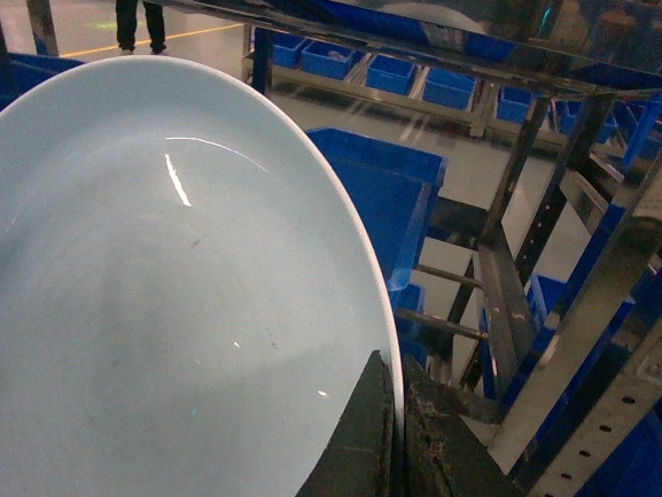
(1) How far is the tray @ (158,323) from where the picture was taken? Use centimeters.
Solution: 13.4 cm.
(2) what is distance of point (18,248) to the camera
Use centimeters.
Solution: 14.7 cm.
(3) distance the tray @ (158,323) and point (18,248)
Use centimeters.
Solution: 5.4 cm.
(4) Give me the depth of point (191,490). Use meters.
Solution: 0.118 m.
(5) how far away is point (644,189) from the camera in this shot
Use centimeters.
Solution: 33.3 cm.
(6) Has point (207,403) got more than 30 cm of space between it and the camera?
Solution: No.
